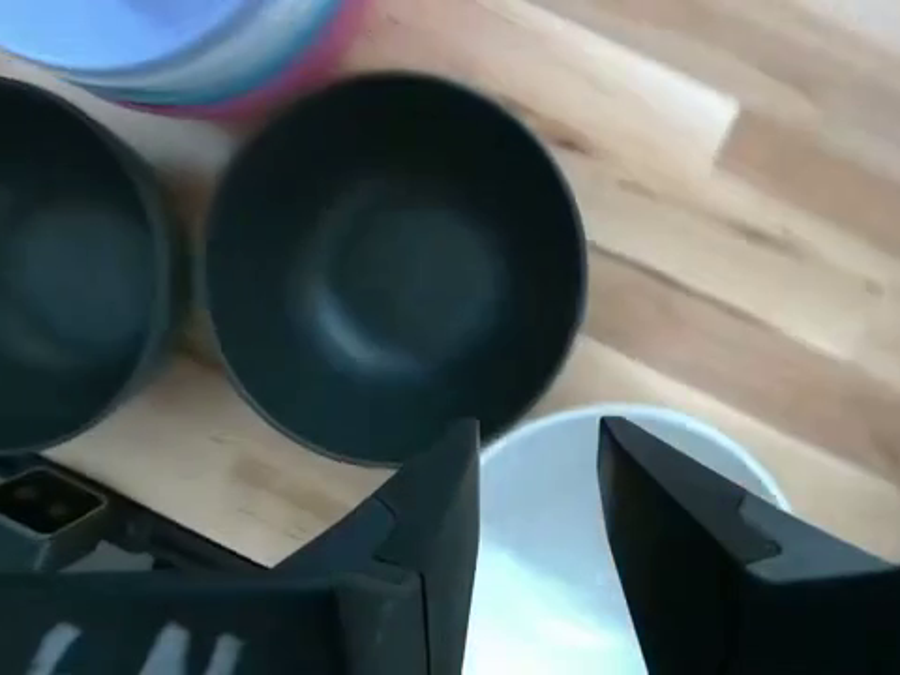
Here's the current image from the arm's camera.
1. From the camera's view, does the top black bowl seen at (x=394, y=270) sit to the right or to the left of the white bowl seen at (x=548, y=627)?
Left.
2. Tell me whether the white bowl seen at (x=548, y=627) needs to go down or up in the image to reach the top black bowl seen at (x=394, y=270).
Up.
